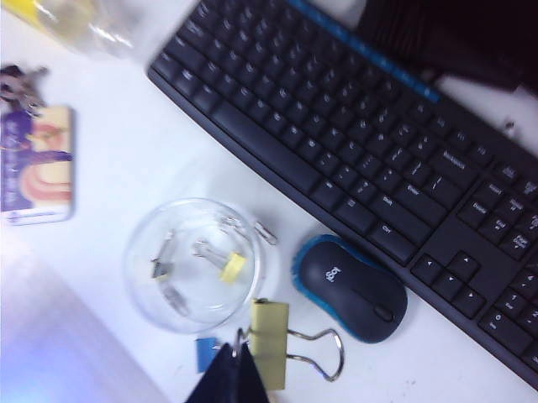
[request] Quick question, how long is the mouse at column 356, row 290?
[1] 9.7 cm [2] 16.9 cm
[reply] [1]
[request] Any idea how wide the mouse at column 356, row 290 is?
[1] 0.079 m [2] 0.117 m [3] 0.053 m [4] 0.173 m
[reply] [3]
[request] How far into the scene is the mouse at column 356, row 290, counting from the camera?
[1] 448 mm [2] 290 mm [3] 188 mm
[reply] [2]
